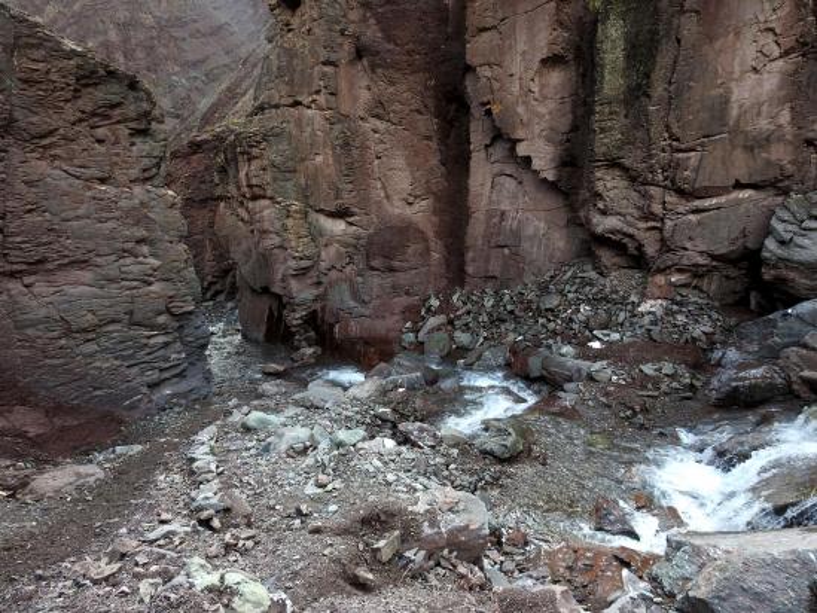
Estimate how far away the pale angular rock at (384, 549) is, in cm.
591.0
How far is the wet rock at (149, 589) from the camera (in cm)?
509.4
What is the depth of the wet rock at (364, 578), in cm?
553.5
